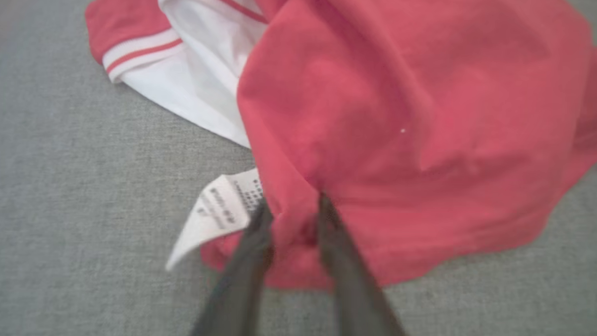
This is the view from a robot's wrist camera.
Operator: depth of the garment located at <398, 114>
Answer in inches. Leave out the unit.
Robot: 3.4
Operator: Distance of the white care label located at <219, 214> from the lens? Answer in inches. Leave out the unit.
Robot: 3.6
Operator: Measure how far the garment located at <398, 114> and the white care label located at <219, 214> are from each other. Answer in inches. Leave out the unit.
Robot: 3.0
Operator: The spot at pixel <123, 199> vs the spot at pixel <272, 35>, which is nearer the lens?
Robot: spot at pixel <272, 35>
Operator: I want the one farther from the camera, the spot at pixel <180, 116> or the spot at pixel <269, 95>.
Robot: spot at pixel <180, 116>
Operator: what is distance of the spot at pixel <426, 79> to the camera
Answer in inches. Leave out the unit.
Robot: 3.5
